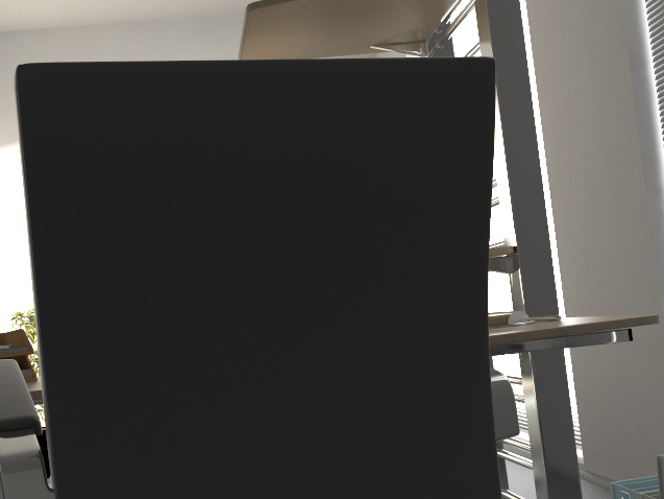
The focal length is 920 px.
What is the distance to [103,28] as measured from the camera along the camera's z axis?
6.48m

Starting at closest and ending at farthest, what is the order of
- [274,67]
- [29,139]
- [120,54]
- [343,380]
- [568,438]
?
[29,139] < [274,67] < [343,380] < [568,438] < [120,54]

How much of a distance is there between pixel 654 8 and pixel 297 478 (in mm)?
2590

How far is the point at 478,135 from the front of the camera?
992mm

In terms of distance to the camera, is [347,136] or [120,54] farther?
[120,54]

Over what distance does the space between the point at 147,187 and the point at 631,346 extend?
277 cm

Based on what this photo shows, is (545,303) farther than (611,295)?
No

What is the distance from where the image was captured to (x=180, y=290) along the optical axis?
35.2 inches

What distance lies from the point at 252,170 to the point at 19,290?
18.8 feet

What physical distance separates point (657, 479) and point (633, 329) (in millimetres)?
685

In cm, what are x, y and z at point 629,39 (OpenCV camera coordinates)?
(99, -69, 313)

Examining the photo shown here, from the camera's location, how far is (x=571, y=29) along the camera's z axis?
3537 mm

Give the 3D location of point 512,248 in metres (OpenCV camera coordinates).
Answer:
(0.37, 0.00, 1.89)

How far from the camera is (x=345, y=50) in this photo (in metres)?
2.39

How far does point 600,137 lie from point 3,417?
2820mm

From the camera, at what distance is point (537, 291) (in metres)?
1.89

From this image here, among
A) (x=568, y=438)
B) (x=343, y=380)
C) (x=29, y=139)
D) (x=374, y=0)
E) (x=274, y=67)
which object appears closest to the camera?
(x=29, y=139)

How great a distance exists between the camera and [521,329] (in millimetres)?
1525

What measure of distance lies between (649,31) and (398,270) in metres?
2.45

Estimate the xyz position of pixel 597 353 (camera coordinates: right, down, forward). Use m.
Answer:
(1.03, 0.40, 3.58)

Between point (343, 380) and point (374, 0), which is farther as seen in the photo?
point (374, 0)

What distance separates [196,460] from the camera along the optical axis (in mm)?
911

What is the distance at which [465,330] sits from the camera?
1.03 m
